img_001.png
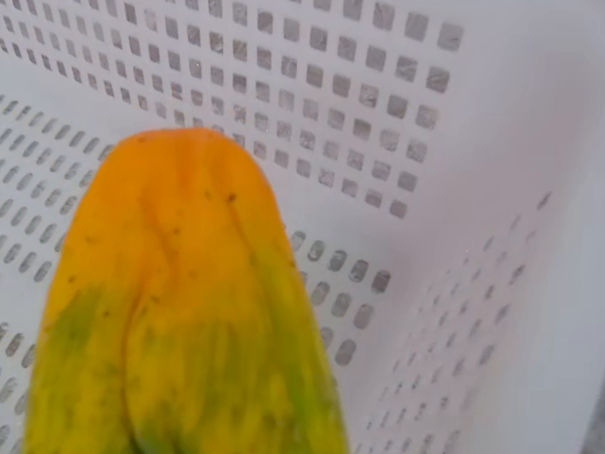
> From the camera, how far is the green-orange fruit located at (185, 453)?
It's roughly 6.5 centimetres from the lens.
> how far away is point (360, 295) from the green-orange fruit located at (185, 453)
They're about 17.4 centimetres apart.
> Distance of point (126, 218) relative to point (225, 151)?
The distance is about 2.1 centimetres.
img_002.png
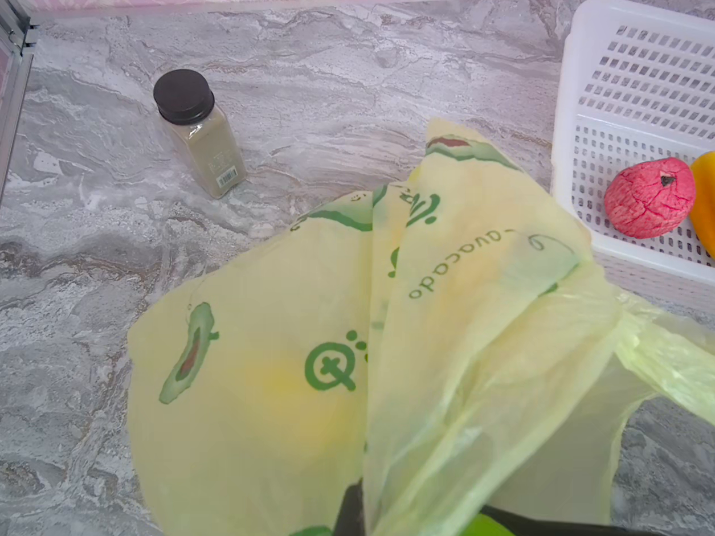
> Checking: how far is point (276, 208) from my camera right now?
39.5 centimetres or so.
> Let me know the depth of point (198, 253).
Estimated at 37.3 centimetres.
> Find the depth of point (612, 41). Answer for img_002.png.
Around 39.1 centimetres.
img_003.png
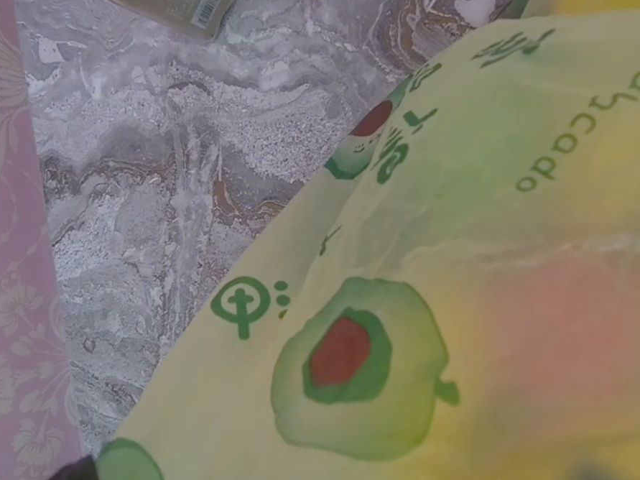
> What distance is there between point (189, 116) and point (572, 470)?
About 31.7 centimetres, straight-line.
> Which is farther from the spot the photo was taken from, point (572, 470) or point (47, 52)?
My answer is point (47, 52).
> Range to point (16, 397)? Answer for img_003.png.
Estimated at 44.9 centimetres.
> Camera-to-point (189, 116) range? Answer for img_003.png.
Roughly 34.6 centimetres.
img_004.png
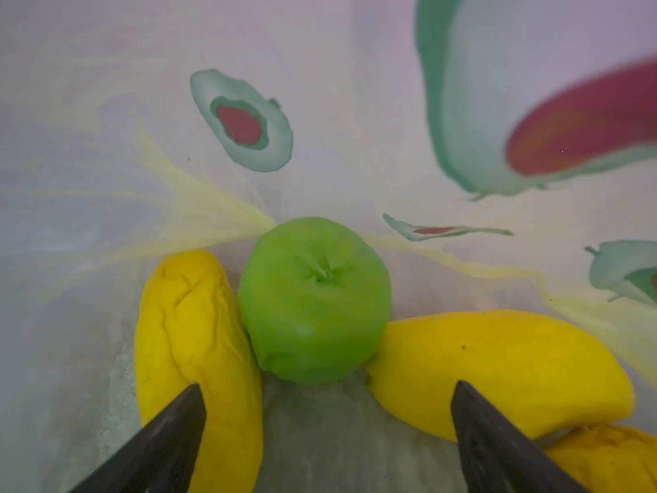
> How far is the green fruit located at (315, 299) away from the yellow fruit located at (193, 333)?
~5.8 centimetres
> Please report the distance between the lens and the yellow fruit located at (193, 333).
I'd estimate 12.4 centimetres.
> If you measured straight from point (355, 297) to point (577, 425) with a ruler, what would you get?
Roughly 11.3 centimetres in a straight line.
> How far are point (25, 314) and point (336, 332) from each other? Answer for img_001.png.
Estimated: 13.3 centimetres.
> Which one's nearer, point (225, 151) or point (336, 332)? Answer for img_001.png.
Going with point (225, 151).
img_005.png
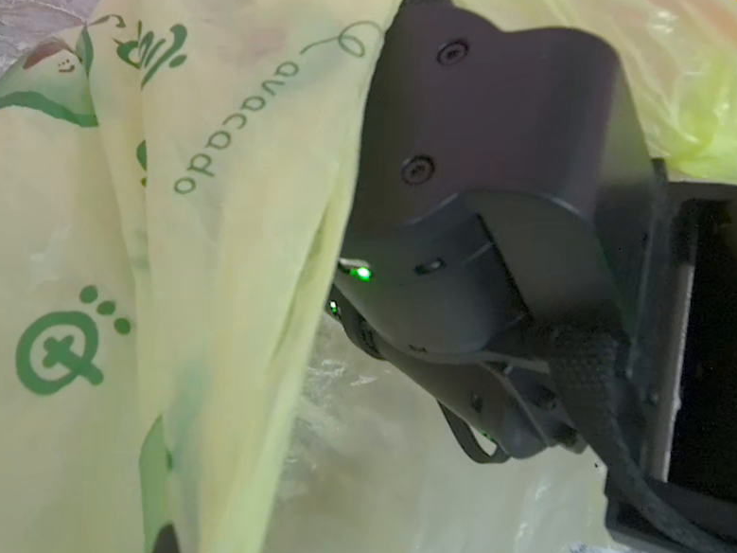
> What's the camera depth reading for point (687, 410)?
It's 17.2 centimetres away.
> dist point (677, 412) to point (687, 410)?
roughly 0.2 centimetres
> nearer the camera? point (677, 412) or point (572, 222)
That's point (572, 222).
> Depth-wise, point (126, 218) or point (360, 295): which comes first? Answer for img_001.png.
It's point (126, 218).
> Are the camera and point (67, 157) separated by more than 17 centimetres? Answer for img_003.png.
Yes.
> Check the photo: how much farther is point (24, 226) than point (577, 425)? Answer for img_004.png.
Point (24, 226) is farther by 7.0 centimetres.
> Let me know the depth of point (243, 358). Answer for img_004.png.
The camera is 12.7 centimetres from point (243, 358).
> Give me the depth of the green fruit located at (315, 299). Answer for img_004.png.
Estimated at 11.7 centimetres.
